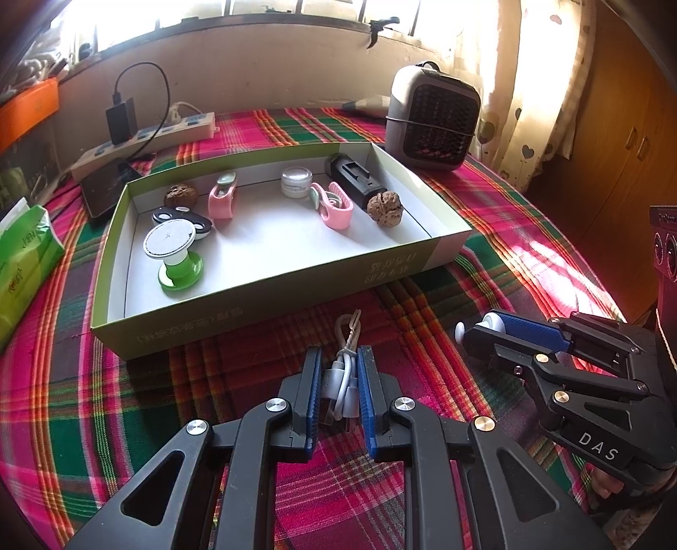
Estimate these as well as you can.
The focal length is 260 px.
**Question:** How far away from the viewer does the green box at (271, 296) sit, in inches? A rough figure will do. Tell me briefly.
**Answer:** The green box at (271, 296) is at a depth of 5 in.

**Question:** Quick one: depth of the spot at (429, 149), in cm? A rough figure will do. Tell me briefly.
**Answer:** The spot at (429, 149) lies at roughly 27 cm from the camera.

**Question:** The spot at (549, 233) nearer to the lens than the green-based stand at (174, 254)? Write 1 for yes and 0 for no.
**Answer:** 0

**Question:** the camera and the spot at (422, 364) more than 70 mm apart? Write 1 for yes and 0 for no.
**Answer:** 1

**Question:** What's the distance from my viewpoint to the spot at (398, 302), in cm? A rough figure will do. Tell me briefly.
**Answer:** Seen from the camera, the spot at (398, 302) lies at a depth of 16 cm.

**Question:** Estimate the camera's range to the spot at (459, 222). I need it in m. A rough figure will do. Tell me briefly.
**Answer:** Looking through the camera, the spot at (459, 222) is about 0.17 m away.

